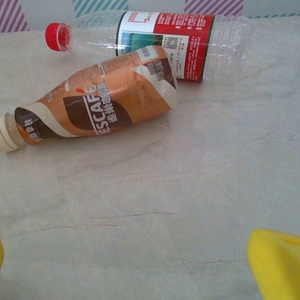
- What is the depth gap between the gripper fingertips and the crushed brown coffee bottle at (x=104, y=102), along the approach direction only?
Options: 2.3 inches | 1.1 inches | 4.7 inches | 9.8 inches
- 4.7 inches
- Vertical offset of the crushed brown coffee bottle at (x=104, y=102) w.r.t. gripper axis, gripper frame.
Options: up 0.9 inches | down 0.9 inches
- up 0.9 inches
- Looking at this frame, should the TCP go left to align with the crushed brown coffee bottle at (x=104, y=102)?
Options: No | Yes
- Yes
